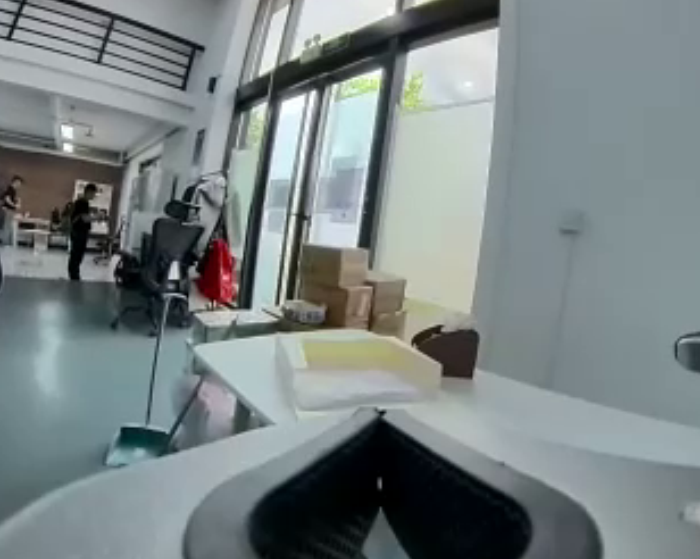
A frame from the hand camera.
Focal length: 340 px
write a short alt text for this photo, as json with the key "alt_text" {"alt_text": "a bright workspace with a white table in front, tall glass doors, and two people standing in the background"}
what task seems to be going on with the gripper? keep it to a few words nothing clear, gripper looks empty
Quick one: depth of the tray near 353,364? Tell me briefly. About 2.7 feet.
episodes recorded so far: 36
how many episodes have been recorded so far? 36 episodes have been recorded so far.
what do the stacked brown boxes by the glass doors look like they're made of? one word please cardboard
